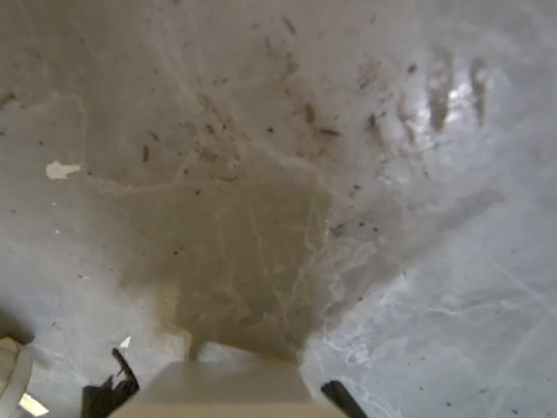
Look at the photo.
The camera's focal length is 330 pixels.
**Give me the range from the camera to the surface at (81, 193).**
Estimated at 8.1 cm.

**So how far is the surface at (315, 414) from the surface at (81, 193)?**
They're about 7.3 cm apart.

**In this picture, how far from the camera is the surface at (241, 108)?**
Estimated at 7.0 cm.

**From where this photo was taken, how far away is the surface at (152, 313)?**
10.6 cm.

**Estimate, in the real 3D scene, the distance from the surface at (331, 112) to the surface at (241, 108).**
About 1.8 cm.

**Is the surface at (331, 112) further away from the camera than the surface at (355, 358)? Answer yes or no.**
No.

**what depth is the surface at (294, 346) at**
Around 11.2 cm.

**How far does the camera sit from the surface at (315, 414)?**
6.8 cm.

